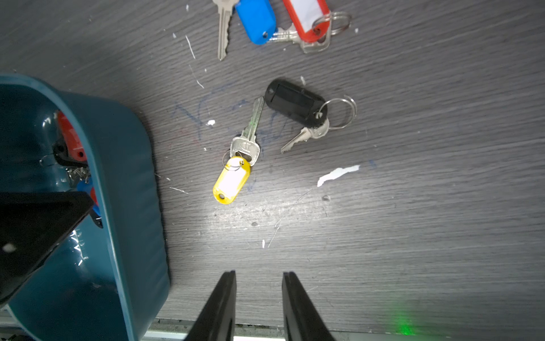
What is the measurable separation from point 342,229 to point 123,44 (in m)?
0.24

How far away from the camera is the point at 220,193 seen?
0.585 feet

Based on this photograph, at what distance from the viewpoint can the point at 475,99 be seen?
119mm

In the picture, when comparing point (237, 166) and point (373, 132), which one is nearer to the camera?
point (373, 132)

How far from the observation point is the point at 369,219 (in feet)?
0.51

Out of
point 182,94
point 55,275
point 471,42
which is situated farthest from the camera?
point 55,275

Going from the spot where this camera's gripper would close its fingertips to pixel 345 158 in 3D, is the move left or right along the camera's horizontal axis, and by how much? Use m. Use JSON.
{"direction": "right", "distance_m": 0.062}

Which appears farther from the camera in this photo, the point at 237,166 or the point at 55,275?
the point at 55,275

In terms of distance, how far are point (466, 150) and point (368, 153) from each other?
5.9 centimetres

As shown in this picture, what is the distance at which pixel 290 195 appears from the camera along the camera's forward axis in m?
0.17

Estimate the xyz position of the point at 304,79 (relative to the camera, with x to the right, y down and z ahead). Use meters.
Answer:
(0.029, -0.063, 0.140)

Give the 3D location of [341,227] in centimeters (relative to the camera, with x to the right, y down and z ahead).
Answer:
(6.5, 4.5, 16.3)

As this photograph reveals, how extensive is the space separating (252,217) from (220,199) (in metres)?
0.03

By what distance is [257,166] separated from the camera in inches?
6.56

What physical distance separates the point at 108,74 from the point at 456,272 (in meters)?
0.34

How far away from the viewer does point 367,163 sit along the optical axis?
0.14 m

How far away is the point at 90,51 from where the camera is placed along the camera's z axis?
0.580 feet

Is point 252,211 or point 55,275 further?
point 55,275

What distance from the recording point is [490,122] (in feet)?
0.40

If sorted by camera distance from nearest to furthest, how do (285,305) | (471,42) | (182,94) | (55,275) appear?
1. (285,305)
2. (471,42)
3. (182,94)
4. (55,275)

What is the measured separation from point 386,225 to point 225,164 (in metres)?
0.14

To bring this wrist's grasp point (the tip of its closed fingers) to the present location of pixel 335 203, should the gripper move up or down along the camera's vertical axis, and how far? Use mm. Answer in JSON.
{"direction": "up", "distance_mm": 26}

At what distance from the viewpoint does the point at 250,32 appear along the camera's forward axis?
13.4cm

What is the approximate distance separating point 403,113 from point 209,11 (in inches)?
6.12

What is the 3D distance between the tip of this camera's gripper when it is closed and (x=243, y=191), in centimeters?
9.0

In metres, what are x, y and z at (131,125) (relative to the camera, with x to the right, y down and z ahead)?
(-0.116, -0.037, 0.167)

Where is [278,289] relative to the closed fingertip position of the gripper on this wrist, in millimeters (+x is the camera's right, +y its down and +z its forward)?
(14, 62, 101)
